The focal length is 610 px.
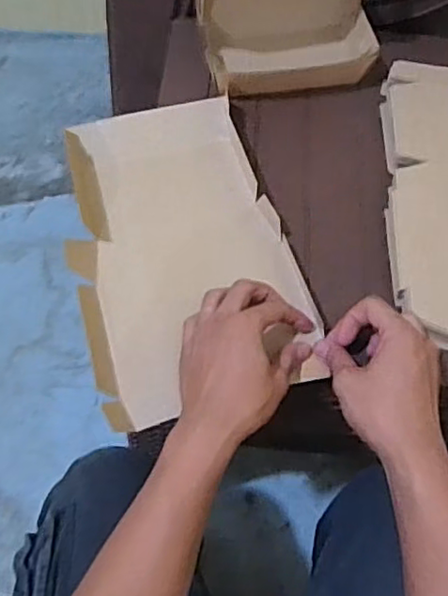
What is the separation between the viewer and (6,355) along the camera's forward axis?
3.799 ft

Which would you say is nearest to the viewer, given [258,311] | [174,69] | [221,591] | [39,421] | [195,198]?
[258,311]

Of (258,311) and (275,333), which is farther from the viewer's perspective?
(275,333)

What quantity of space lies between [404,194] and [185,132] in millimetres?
232

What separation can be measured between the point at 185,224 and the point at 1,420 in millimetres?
688

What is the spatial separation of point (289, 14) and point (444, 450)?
0.53 m

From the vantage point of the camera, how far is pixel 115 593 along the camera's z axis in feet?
1.22

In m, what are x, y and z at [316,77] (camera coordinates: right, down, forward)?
(0.104, -0.247, 0.666)

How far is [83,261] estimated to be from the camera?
555 mm

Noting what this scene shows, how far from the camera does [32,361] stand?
3.793 ft

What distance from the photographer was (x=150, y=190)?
60.7cm

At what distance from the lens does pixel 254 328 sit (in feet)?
1.55

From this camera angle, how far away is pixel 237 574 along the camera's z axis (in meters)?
1.00

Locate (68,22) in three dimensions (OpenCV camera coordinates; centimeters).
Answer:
(-40.7, -72.0, 153.2)

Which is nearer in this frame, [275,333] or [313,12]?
[275,333]

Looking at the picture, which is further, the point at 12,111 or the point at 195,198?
the point at 12,111

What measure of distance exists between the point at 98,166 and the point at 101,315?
168 mm

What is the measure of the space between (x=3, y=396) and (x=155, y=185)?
0.68 meters

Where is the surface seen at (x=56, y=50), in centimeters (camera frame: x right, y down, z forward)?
(-43.3, -64.2, 152.5)

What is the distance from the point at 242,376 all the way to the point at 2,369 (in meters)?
0.82

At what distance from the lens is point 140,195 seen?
23.77 inches

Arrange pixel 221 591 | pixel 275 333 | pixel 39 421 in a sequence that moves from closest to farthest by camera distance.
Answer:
pixel 275 333, pixel 221 591, pixel 39 421

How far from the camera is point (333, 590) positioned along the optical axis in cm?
57.0
